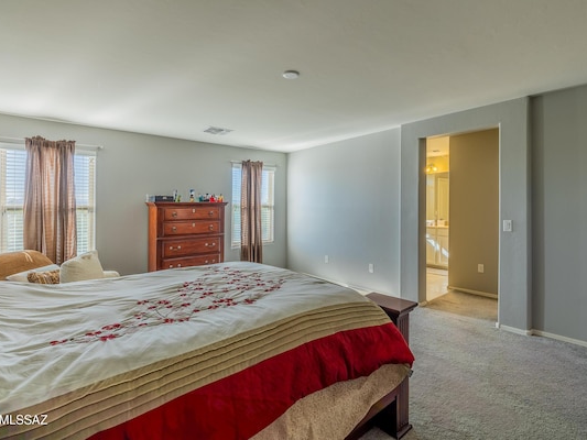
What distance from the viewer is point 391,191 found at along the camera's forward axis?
4.63m

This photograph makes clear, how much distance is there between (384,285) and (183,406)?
4.12 meters

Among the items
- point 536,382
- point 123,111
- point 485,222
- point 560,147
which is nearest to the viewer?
point 536,382

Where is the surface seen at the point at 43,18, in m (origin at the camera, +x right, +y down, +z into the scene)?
(-1.50, -1.22, 2.00)

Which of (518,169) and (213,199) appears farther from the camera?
(213,199)

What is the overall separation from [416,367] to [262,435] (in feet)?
5.96

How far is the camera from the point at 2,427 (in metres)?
0.85

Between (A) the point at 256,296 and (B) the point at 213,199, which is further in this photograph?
(B) the point at 213,199

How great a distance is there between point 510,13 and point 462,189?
357 cm

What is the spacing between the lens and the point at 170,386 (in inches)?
42.9

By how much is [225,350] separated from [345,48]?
2.13 meters

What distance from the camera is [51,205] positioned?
416 cm

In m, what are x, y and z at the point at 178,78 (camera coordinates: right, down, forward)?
(-1.01, -1.25, 2.87)

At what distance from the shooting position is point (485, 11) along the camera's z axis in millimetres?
1810

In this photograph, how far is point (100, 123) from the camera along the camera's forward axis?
14.4 ft

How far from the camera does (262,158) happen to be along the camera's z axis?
6274 millimetres

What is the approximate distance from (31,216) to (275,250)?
3810mm

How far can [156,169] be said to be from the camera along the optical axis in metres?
5.06

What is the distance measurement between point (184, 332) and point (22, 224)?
397 cm

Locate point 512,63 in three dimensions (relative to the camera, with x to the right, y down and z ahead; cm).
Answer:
(175, -125, 244)

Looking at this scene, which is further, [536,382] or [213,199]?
[213,199]

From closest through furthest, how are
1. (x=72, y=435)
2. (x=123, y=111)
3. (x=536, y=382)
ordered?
(x=72, y=435)
(x=536, y=382)
(x=123, y=111)

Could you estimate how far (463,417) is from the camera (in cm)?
196
